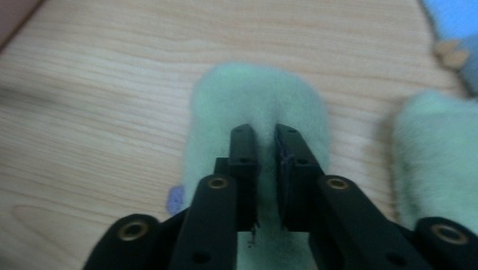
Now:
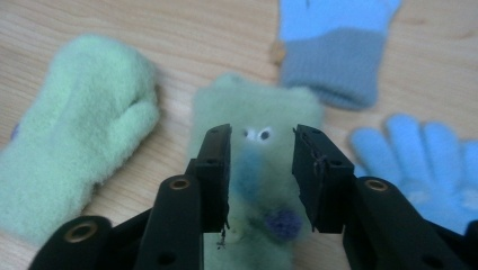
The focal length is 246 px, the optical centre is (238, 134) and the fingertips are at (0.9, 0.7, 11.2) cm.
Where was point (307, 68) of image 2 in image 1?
out of view
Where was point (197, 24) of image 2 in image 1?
[325, 31]
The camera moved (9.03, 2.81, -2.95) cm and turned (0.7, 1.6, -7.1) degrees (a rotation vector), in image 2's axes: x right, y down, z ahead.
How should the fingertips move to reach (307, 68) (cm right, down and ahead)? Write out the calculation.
Same point in image 1: out of view, so can't triangulate
Depth by eye ~ 14.7 cm
Right of the camera = (x - centre x) * depth / focal length = (307 - 238) * 14.7 / 246 = 4.1 cm
Down from the camera = (y - centre y) * depth / focal length = (68 - 134) * 14.7 / 246 = -3.9 cm
Offset = (right, down, depth) - fingertips = (4.1, -3.9, 14.7) - (0.9, 0.7, 11.2) = (3.2, -4.6, 3.5) cm
Is that point where the fingertips would close? no
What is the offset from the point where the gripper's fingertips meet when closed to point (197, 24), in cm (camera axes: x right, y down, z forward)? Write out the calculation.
Same point in image 1: (325, 31)
Lens distortion: small
Corrected for the turn = (325, 31) rotated by (-0.7, -1.6, 7.1) degrees = (329, 46)
Disparity in x = 329 - 197 = 132 px
Pixels from centre = 329 - 238 = 91 px
Depth = (focal length * move right - pixels from centre * move ahead) / disparity = (246 * 9.03 - 91 * (-2.95)) / 132 = (2221.38 - (-268.45)) / 132 = 2489.83 / 132 = 18.9 cm
Right of the camera ~ -3.1 cm
Down from the camera ~ -8.6 cm
Offset = (right, down, depth) - fingertips = (-3.1, -8.6, 18.9) - (0.9, 0.7, 11.2) = (-4.0, -9.3, 7.7) cm
Is that point where the fingertips would close? no
